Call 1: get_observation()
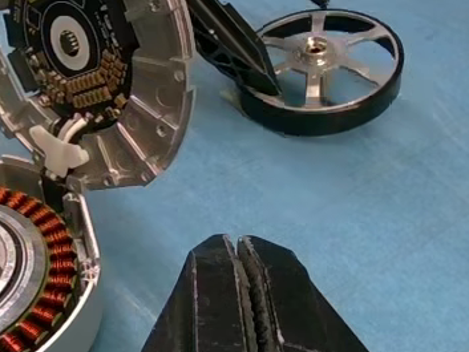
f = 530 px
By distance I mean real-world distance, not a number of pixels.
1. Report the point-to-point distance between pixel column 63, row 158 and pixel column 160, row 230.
64 mm.
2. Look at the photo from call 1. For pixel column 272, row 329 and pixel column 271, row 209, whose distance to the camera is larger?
Pixel column 271, row 209.
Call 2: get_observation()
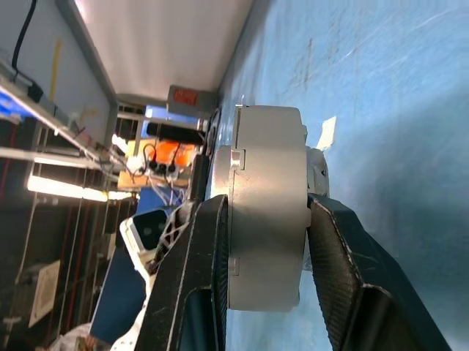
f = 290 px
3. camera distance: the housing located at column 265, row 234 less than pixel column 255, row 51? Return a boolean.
True
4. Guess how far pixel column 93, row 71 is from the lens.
865 mm.
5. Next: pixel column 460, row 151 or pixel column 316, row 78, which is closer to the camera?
Pixel column 460, row 151.
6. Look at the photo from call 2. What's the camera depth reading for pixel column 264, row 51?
485 mm.
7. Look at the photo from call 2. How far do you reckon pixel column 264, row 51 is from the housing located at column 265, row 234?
459 mm.
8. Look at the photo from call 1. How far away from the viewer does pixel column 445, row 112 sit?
305 mm.
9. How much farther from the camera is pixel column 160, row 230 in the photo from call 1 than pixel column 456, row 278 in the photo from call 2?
100 mm.
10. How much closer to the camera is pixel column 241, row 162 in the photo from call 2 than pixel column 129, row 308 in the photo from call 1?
85 mm.
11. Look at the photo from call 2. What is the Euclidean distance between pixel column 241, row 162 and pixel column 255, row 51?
534 mm.
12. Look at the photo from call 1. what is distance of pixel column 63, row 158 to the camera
154 mm.
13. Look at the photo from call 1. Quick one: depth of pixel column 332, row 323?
74 mm.
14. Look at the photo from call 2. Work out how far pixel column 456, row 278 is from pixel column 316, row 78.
203 mm.
